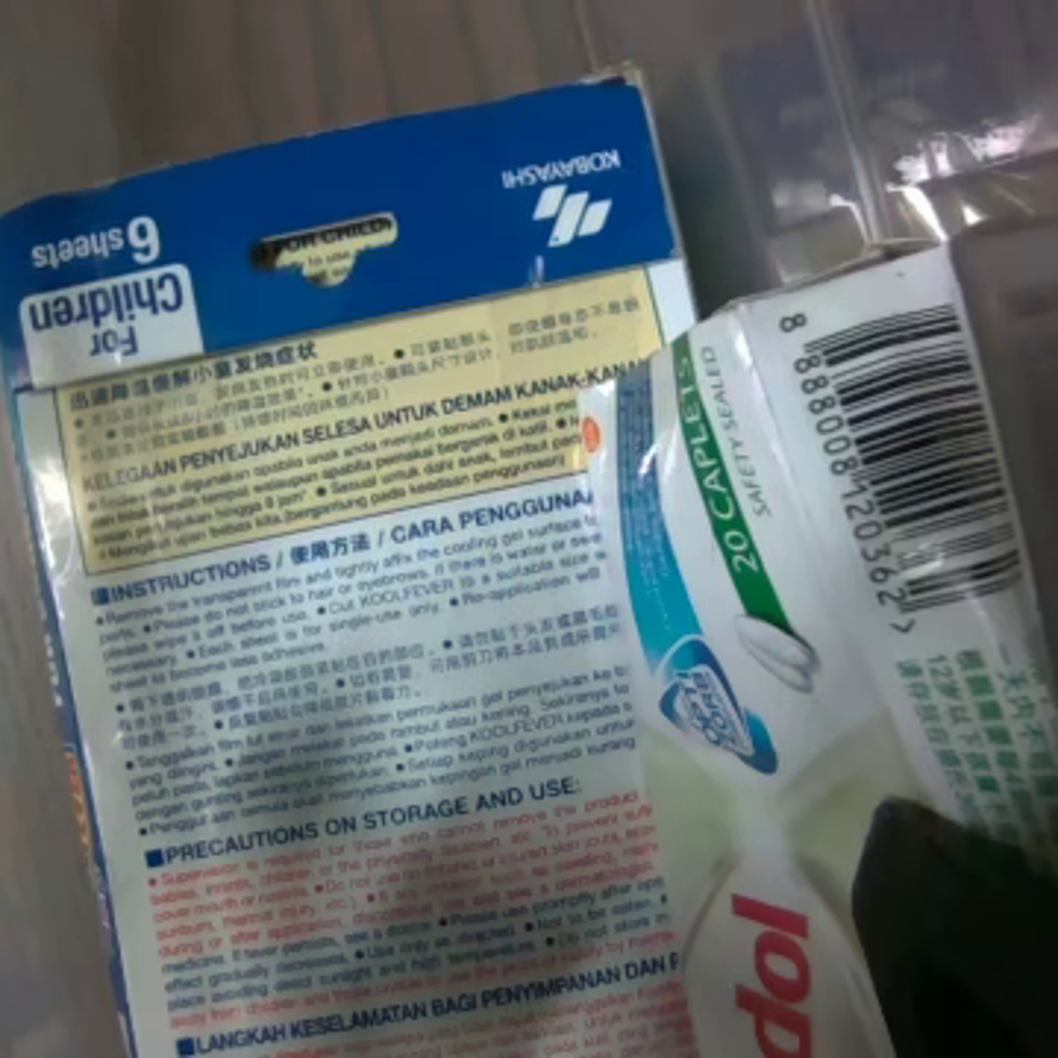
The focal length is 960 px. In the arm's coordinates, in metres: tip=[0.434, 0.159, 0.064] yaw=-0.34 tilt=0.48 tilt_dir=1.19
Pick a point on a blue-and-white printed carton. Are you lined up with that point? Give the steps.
Blue-and-white printed carton: at (312, 648)
Spot straight below the gripper: (385, 786)
Offset right in the picture ≈ -0.010 m
Offset up in the picture ≈ 0.020 m
Picture right, in the arm's axes = (cos(yaw), sin(yaw)) = (cos(-0.34), sin(-0.34)) = (0.943, -0.333)
Picture up, in the arm's axes = (-sin(yaw), cos(yaw)) = (0.333, 0.943)
Move = offset right × picture right + offset up × picture up = -0.010 × (0.943, -0.333) + 0.020 × (0.333, 0.943) = (-0.003, 0.022) m
Target = tip + move = (0.434, 0.159) + (-0.003, 0.022) = (0.431, 0.181) m
Length of the move = √((-0.003)² + 0.022²) = 0.022 m
Lined up (within 0.02 m)? 0.022 ≥ 0.02, so no
